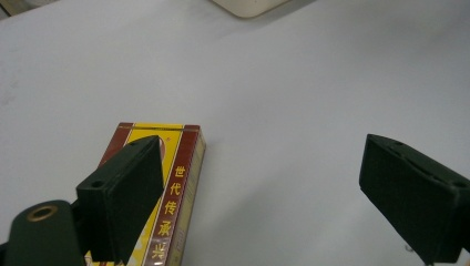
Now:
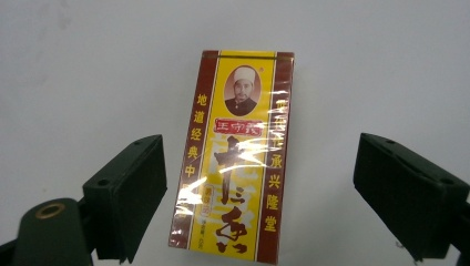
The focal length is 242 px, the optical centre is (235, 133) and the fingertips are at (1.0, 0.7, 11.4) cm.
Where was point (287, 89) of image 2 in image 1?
[189, 156]
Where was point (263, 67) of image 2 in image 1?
[170, 137]
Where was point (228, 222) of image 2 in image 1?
out of view
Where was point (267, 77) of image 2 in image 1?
[172, 145]
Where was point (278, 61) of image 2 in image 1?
[184, 132]
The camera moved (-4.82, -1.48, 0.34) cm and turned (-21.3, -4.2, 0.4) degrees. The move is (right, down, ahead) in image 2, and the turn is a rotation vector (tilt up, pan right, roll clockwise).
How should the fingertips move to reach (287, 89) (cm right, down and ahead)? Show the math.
Same point in image 1: (189, 156)
Lens distortion: small
Corrected for the turn = (189, 156) rotated by (21.3, 4.2, -0.4) degrees = (206, 65)
Shift in x = 206 - 287 = -81 px
Pixels from centre = 206 - 235 = -29 px
Depth = (focal length * move right - pixels from centre * move ahead) / shift = (242 * (-4.82) - (-29) * 0.34) / (-81) = (-1166.44 - (-9.86)) / (-81) = -1156.58 / (-81) = 14.3 cm
Right of the camera = (x - centre x) * depth / focal length = (287 - 235) * 14.3 / 242 = 3.1 cm
Down from the camera = (y - centre y) * depth / focal length = (89 - 133) * 14.3 / 242 = -2.6 cm
From the fingertips = (right, down, depth) - fingertips = (3.1, -2.6, 14.3) - (1.0, 0.7, 11.4) = (2.1, -3.3, 2.9) cm
Between the fingers? no
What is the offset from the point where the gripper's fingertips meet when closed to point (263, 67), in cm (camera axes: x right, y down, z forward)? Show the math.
Same point in image 1: (170, 137)
Lens distortion: small
Corrected for the turn = (170, 137) rotated by (21.3, 4.2, -0.4) degrees = (185, 44)
Shift in x = 185 - 263 = -78 px
Pixels from centre = 185 - 235 = -50 px
Depth = (focal length * move right - pixels from centre * move ahead) / shift = (242 * (-4.82) - (-50) * 0.34) / (-78) = (-1166.44 - (-17)) / (-78) = -1149.44 / (-78) = 14.7 cm
Right of the camera = (x - centre x) * depth / focal length = (263 - 235) * 14.7 / 242 = 1.7 cm
Down from the camera = (y - centre y) * depth / focal length = (67 - 133) * 14.7 / 242 = -4.0 cm
From the fingertips = (right, down, depth) - fingertips = (1.7, -4.0, 14.7) - (1.0, 0.7, 11.4) = (0.7, -4.7, 3.3) cm
Between the fingers? no
